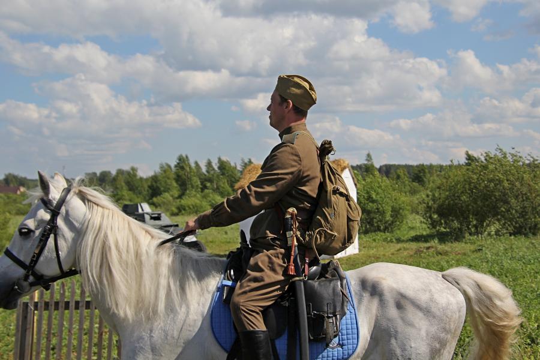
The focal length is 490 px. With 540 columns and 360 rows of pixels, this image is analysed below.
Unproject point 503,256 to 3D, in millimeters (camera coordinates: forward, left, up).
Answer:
(13297, -6317, -2068)

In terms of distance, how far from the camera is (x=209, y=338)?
10.4ft

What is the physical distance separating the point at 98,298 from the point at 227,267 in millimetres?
923

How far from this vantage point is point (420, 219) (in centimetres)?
3562

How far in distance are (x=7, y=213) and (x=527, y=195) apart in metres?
23.1

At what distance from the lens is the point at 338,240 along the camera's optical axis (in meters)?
3.18

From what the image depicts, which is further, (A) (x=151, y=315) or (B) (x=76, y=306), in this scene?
(B) (x=76, y=306)

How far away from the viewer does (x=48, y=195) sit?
3.38 metres

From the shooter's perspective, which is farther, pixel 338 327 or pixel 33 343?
pixel 33 343

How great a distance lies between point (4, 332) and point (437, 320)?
320 inches

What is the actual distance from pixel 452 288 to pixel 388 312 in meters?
0.52

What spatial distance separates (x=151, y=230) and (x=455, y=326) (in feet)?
7.33

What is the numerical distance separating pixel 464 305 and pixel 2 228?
19997 mm

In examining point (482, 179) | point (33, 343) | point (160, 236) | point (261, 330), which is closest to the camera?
point (261, 330)

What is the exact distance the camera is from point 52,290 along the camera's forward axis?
20.7ft

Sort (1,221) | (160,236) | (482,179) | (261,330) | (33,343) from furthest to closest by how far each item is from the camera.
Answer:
(482,179)
(1,221)
(33,343)
(160,236)
(261,330)

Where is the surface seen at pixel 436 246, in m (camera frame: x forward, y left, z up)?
(18.80, -6.36, -2.56)

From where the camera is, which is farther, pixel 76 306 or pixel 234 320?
pixel 76 306

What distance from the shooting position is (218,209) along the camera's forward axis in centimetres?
320

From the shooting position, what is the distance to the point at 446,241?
22.8 meters

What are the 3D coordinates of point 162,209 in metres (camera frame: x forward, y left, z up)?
(54.06, 11.84, -3.26)

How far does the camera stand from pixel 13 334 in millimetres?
8633

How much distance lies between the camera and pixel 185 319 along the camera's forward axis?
3217 millimetres
